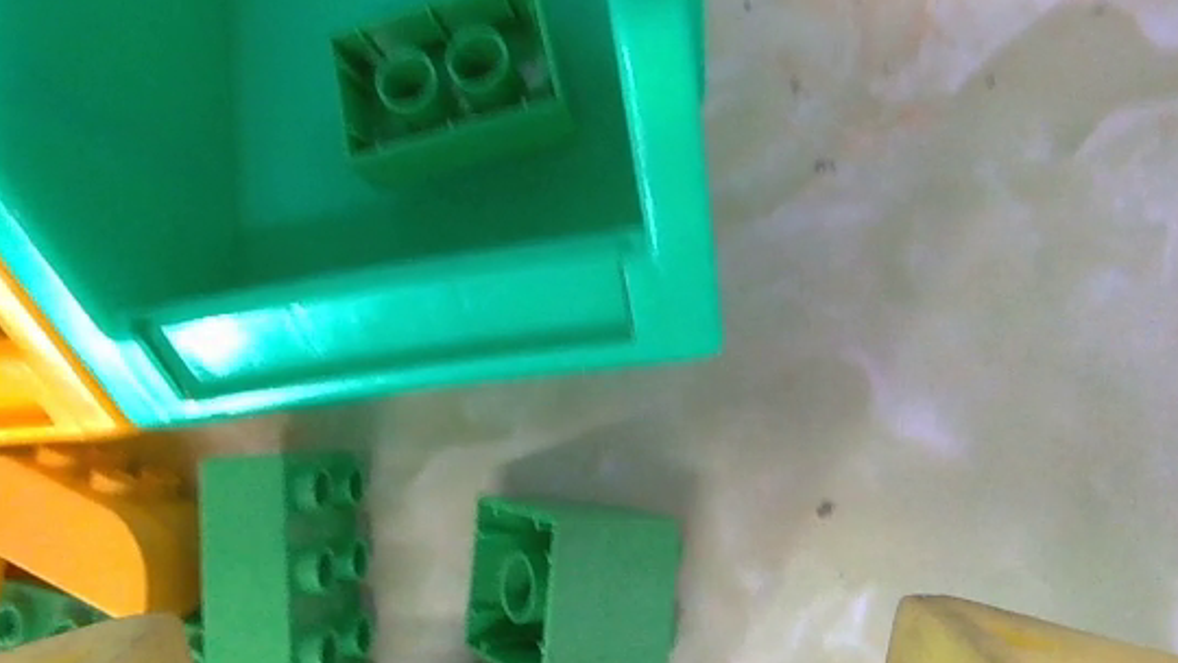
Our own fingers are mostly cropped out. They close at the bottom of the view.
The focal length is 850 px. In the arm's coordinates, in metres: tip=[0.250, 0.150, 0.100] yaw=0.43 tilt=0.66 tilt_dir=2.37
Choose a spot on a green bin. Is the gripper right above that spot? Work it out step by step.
Green bin: at (681, 184)
Spot straight below the gripper: (638, 570)
Offset right in the picture ≈ 0.015 m
Offset up in the picture ≈ 0.062 m
Picture right, in the arm's axes = (cos(yaw), sin(yaw)) = (cos(0.43), sin(0.43)) = (0.909, 0.417)
Picture up, in the arm's axes = (-sin(yaw), cos(yaw)) = (-0.417, 0.909)
Move = offset right × picture right + offset up × picture up = 0.015 × (0.909, 0.417) + 0.062 × (-0.417, 0.909) = (-0.012, 0.063) m
New position = tip + move = (0.250, 0.150) + (-0.012, 0.063) = (0.238, 0.213) m
Length of the move = √((-0.012)² + 0.063²) = 0.064 m
Lined up (within 0.02 m)? 0.064 ≥ 0.02, so no
